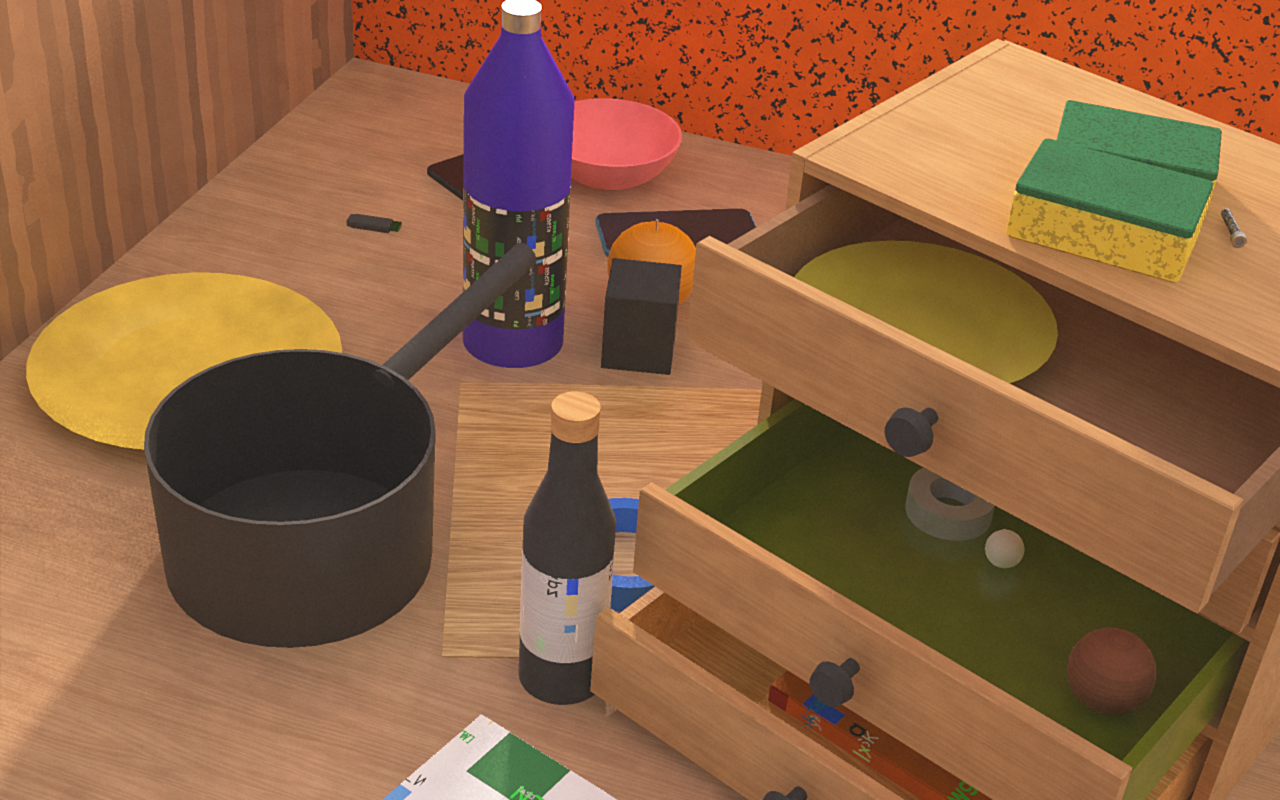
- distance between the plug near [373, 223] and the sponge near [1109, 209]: 0.84 m
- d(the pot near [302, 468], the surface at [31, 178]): 0.34 m
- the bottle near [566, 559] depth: 1.12 m
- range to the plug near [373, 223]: 1.67 m
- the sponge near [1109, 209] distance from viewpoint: 1.01 m
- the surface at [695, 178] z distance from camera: 1.79 m
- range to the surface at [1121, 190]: 1.03 m
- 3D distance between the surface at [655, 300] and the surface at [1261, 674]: 0.60 m
